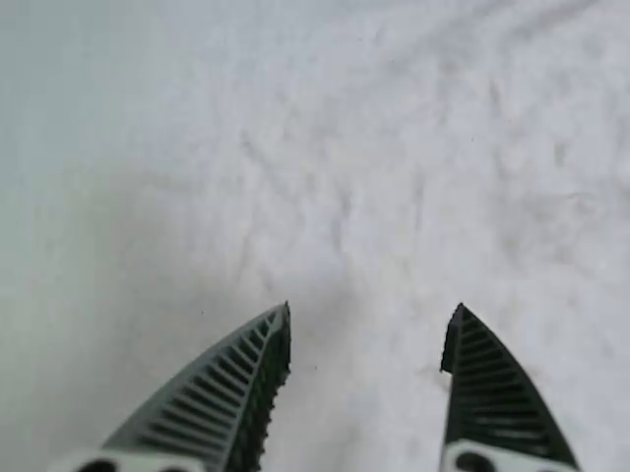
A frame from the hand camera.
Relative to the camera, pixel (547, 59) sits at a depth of 18.7 centimetres.
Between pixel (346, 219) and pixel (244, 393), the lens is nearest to pixel (244, 393).
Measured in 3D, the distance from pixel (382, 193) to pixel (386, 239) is 2.0 centimetres.
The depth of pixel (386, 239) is 18.0 centimetres.
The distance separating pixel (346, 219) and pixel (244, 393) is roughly 10.5 centimetres.
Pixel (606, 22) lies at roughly 18.6 centimetres from the camera.
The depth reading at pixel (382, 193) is 18.6 centimetres.
